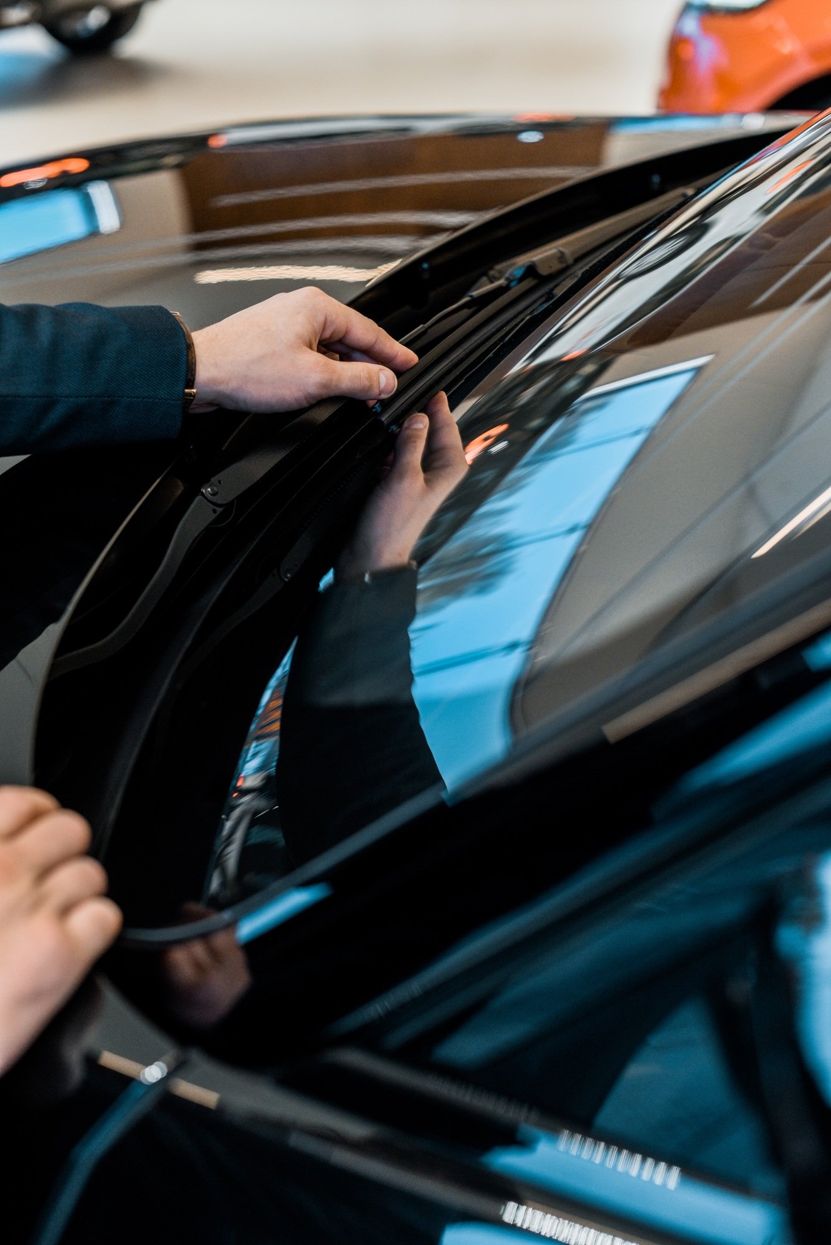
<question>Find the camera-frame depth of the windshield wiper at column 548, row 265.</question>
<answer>119.0 cm.</answer>
